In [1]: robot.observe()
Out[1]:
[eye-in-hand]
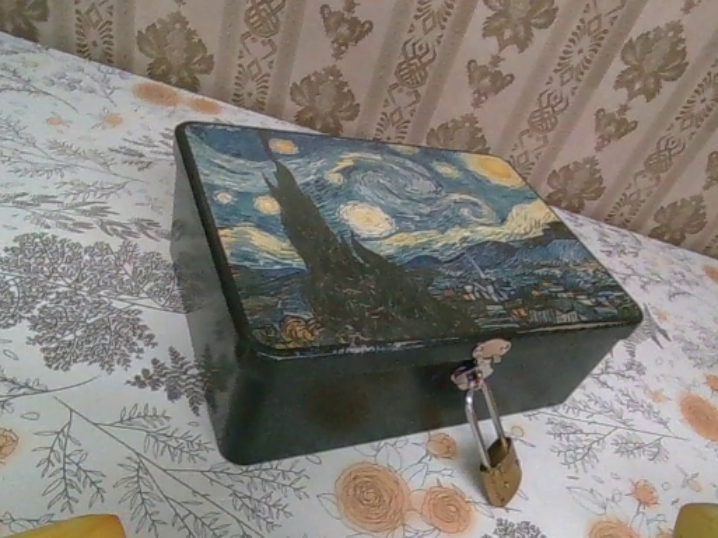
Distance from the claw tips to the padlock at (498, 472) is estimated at 20.8 cm.
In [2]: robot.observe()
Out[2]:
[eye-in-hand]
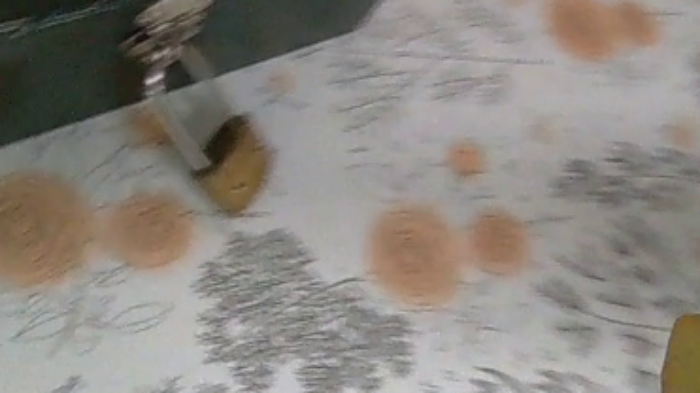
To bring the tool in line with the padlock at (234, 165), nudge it left.
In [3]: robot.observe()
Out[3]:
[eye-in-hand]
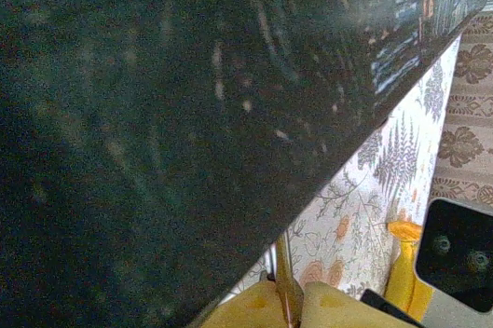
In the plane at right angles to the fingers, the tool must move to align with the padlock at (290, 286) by 0.1 cm left and 1.1 cm up.
